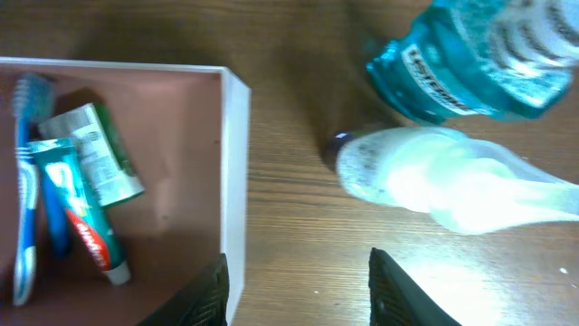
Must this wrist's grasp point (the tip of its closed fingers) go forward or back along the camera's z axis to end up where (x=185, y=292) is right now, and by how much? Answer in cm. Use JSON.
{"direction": "back", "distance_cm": 2.7}

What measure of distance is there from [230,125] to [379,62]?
0.13 meters

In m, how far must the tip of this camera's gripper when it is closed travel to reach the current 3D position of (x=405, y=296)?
0.04

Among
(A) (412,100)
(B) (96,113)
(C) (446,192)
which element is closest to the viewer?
(C) (446,192)

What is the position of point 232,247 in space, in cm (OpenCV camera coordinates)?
(-3.9, 6.1, 21.1)

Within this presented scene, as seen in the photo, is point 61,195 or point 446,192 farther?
point 61,195

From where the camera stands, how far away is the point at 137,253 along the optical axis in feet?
0.93

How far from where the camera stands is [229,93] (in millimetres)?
181

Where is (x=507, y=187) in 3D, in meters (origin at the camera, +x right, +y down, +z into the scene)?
(0.084, 0.010, 0.111)

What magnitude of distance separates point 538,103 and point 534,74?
26 mm

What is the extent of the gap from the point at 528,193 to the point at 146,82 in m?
0.28

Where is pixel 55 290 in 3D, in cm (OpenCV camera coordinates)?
(-20.9, 11.5, 26.2)

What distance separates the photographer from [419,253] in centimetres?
27.8

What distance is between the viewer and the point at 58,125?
0.24m

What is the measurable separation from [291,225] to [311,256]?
3.6 cm

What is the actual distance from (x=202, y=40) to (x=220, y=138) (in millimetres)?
88

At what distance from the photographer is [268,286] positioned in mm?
286

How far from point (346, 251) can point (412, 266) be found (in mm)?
65

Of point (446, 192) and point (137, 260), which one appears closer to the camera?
point (446, 192)

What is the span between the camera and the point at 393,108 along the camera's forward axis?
0.26m

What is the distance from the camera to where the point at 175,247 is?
0.28m

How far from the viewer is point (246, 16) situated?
0.26m

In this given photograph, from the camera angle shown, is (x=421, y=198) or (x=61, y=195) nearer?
(x=421, y=198)

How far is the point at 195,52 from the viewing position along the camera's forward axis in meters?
0.26

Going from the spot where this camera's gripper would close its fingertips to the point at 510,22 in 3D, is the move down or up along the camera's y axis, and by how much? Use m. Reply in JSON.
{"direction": "up", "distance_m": 0.088}

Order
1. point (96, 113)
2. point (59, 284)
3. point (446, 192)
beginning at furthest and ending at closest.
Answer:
1. point (59, 284)
2. point (96, 113)
3. point (446, 192)

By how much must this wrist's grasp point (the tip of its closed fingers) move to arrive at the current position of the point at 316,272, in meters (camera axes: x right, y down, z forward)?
(0.028, 0.071, 0.189)
